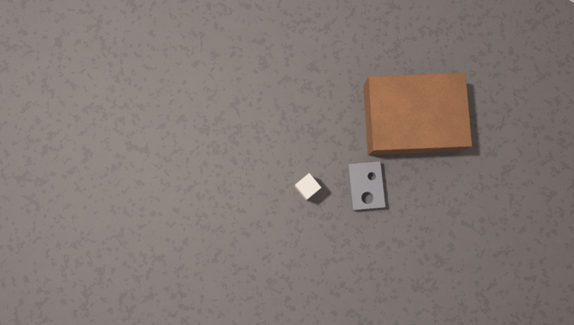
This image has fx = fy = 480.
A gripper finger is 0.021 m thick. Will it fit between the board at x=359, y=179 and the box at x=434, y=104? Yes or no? no
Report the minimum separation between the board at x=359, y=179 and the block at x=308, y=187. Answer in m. 0.047 m
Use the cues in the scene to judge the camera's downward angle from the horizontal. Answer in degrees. 83°
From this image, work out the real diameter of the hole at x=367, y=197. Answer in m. 0.019 m
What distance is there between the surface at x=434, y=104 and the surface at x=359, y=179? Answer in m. 0.159 m
